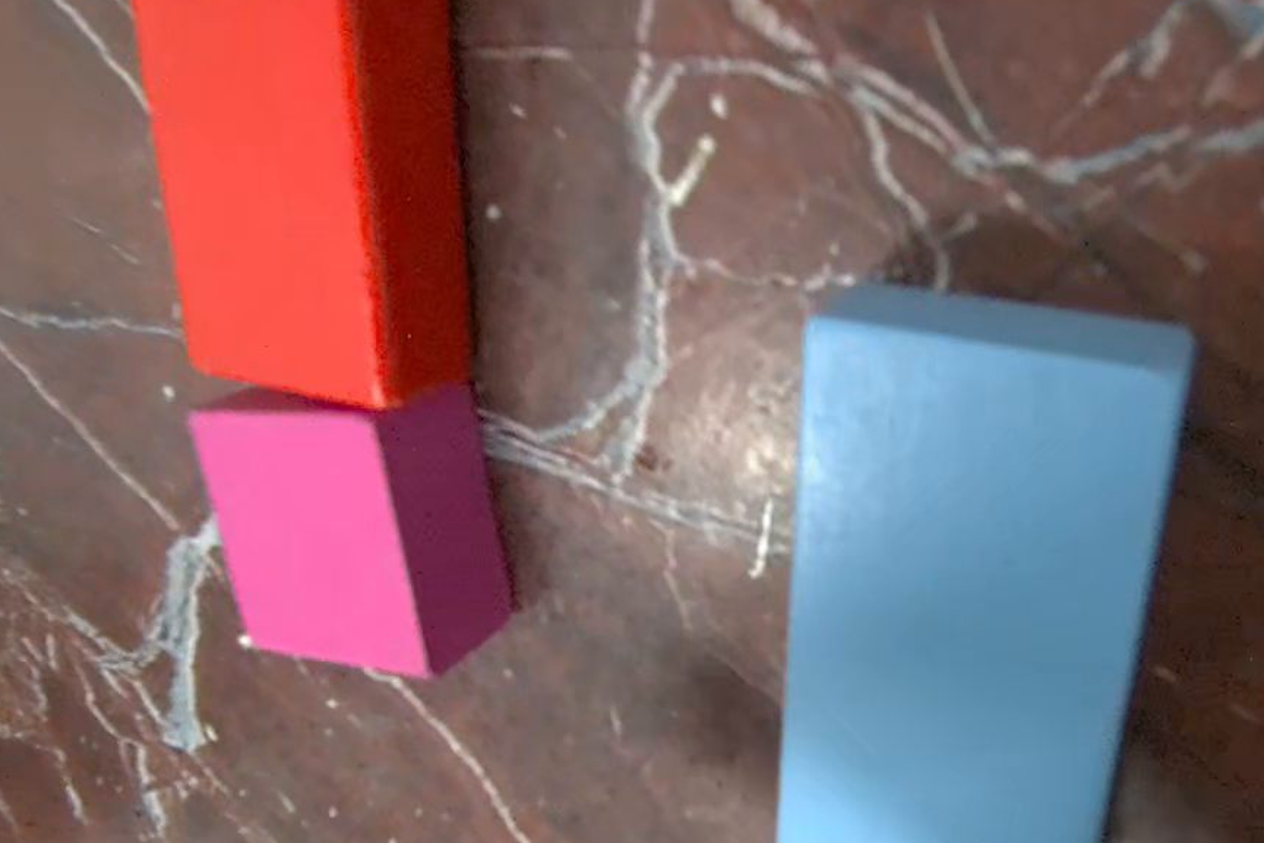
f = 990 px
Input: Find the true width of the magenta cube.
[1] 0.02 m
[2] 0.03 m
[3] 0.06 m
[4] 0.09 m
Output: 2
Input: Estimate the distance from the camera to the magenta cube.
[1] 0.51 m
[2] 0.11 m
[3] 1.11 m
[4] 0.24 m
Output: 2
